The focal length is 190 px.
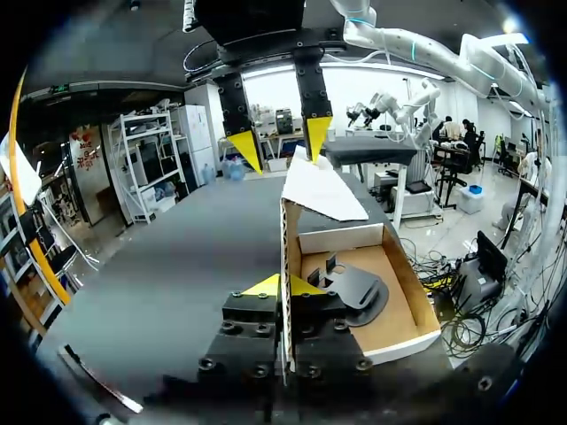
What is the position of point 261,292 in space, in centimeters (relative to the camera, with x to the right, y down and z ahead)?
(-1.2, 4.4, 9.0)

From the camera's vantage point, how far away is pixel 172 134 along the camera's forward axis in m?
3.013

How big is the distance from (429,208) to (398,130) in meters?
2.966

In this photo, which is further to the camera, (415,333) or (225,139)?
(225,139)

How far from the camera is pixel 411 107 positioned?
3.260ft

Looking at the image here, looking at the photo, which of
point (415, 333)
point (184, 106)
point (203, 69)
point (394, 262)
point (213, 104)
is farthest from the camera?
point (213, 104)

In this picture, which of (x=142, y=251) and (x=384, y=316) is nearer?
(x=384, y=316)

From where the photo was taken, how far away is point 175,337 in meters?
0.161

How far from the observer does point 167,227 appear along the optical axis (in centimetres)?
46.1

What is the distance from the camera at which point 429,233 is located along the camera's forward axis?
4.486 feet

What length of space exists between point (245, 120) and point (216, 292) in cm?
22.8

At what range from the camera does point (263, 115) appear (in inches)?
178.46

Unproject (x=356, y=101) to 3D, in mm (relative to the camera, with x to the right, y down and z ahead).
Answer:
(1837, -2740, 3995)

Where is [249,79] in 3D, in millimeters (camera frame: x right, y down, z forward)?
(-965, -3493, 4141)

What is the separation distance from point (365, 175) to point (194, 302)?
8.036 ft

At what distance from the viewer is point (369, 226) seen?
268mm

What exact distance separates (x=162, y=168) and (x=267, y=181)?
315.8 centimetres

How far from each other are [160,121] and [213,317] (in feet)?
13.489

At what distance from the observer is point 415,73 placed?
3.182 m

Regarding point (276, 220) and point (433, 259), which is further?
point (433, 259)

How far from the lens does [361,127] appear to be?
3.946m

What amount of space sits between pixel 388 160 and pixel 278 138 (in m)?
3.540

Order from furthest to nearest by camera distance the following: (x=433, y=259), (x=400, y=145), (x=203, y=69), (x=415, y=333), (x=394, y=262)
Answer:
(x=400, y=145) → (x=433, y=259) → (x=394, y=262) → (x=415, y=333) → (x=203, y=69)
